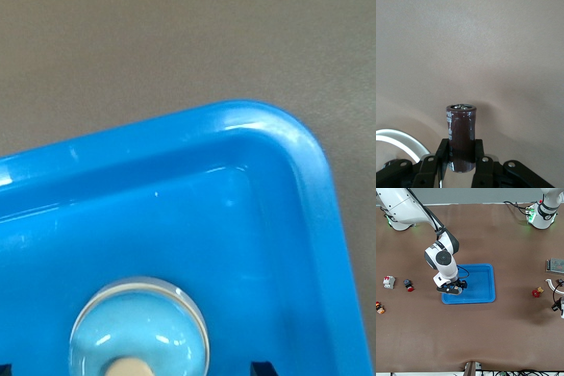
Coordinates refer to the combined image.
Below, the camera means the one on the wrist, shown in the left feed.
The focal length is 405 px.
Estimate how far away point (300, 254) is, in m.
0.163
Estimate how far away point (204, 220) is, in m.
0.185
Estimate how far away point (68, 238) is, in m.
0.190
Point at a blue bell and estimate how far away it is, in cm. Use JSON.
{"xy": [137, 366], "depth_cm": 15.0}
